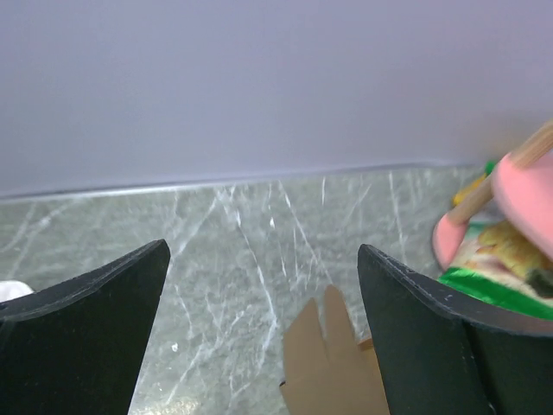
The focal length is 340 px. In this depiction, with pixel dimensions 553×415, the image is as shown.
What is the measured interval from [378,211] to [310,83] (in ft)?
0.94

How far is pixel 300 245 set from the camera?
0.58 metres

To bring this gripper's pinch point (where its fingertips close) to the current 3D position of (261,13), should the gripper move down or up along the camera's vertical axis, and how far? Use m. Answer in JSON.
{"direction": "up", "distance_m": 0.242}

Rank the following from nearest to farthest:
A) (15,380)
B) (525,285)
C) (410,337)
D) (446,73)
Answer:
(15,380) → (410,337) → (525,285) → (446,73)

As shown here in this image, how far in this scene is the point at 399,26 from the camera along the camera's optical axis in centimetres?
43.5

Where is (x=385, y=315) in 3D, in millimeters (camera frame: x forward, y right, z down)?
(111, 36, 35)

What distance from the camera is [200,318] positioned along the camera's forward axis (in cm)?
49.3

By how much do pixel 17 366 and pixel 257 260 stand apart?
495mm

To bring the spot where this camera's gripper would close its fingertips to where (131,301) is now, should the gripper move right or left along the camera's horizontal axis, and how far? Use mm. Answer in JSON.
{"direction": "left", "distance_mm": 42}

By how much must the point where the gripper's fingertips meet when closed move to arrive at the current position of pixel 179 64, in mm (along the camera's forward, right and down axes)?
(268, -113, -198)

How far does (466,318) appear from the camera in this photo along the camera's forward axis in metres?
0.07

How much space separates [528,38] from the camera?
49.6cm

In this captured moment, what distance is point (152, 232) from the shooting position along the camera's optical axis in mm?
555

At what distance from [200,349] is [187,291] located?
0.09 m

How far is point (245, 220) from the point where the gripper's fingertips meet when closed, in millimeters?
447

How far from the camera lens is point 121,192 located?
1.921 feet

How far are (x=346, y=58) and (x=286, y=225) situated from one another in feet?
0.93

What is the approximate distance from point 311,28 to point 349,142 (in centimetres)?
25.1

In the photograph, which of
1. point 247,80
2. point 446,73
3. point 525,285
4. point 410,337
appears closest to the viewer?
point 410,337

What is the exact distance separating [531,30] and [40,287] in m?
0.80

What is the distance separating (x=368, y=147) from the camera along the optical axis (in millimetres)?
650

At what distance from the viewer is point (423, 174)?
722mm

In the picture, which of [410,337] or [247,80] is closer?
[410,337]

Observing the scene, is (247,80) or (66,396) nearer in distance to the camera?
(66,396)

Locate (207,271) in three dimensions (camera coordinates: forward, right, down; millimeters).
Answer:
(533, -106, 98)

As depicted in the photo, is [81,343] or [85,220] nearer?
[81,343]

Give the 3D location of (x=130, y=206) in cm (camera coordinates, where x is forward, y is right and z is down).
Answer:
(57.4, -24.6, -0.6)
